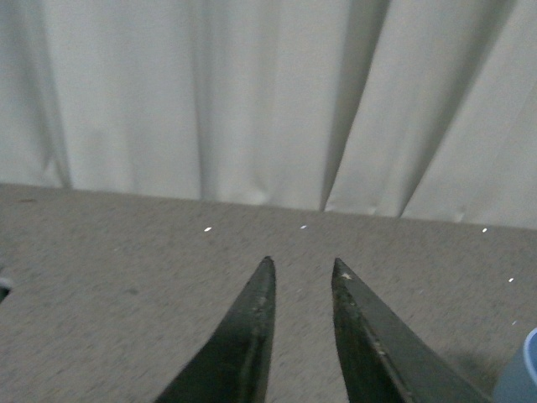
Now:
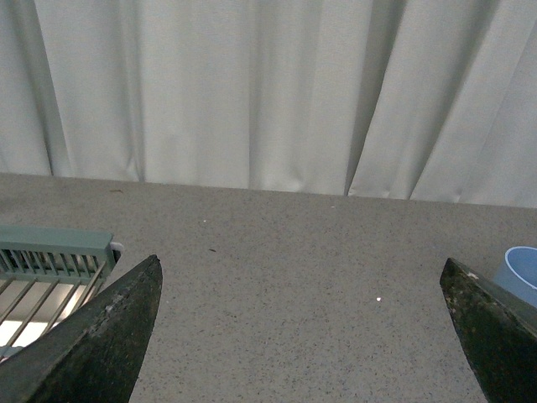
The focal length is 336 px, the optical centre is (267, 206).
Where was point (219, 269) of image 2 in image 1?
[136, 322]
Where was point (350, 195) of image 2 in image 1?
[327, 210]
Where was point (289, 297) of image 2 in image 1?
hidden
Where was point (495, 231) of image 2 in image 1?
[506, 263]
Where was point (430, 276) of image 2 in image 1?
[422, 335]
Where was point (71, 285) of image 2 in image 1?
out of view
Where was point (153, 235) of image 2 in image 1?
[59, 267]
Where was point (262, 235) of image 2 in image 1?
[205, 268]
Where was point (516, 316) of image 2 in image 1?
on the gripper
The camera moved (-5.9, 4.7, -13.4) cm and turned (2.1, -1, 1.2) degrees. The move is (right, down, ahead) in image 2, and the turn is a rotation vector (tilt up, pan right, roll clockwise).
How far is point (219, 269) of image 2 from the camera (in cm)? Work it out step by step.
Same point in image 1: (136, 322)
Lens distortion: small
Without the rotation = (136, 322) rotated by (-2.1, 1, -1.2) degrees = (144, 338)
Parallax in x = 144 − 219 = -75 px
Pixels from centre = 144 − 267 = -123 px
Depth = (focal length × move right − pixels from centre × move ahead) ÷ parallax = (336 × (-5.9) − (-123) × (-13.4)) ÷ (-75) = (-1982.4 − 1648.2) ÷ (-75) = -3630.6 ÷ (-75) = 48.4 cm
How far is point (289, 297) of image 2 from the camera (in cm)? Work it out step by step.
Same point in image 1: hidden, so can't triangulate
Depth by eye ≈ 44.4 cm
